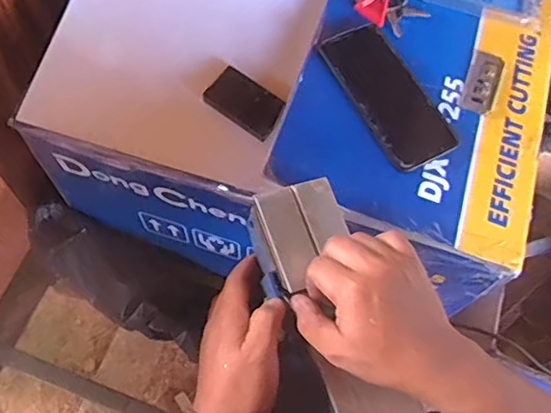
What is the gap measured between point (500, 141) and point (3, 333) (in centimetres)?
92.8

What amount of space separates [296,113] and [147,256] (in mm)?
376

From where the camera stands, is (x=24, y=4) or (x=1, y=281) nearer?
(x=24, y=4)

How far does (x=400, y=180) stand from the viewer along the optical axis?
0.545 m

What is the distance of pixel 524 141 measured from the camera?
58.7cm

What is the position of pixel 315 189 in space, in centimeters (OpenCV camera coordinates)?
(3.5, -1.5, 49.3)

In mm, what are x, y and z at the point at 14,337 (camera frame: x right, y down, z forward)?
(-504, 253, 1043)

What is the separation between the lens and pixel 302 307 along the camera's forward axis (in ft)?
1.425

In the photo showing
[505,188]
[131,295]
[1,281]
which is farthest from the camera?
[1,281]

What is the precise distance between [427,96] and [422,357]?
30.1cm

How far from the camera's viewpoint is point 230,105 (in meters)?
0.572

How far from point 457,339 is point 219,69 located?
35.5cm

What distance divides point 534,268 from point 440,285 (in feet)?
1.301

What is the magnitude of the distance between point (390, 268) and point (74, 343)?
1533 millimetres

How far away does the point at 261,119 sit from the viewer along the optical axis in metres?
0.567

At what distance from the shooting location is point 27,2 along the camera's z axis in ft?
2.233

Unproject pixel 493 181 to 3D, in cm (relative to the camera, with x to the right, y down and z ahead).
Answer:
(21.7, -2.5, 56.6)

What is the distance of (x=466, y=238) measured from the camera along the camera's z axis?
53.2cm

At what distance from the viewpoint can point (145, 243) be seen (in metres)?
0.812

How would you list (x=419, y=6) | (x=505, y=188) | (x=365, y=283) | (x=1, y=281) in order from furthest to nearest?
(x=1, y=281), (x=419, y=6), (x=505, y=188), (x=365, y=283)

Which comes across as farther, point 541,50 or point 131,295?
point 131,295

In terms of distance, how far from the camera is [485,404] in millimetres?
388

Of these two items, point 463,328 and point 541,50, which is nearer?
point 541,50
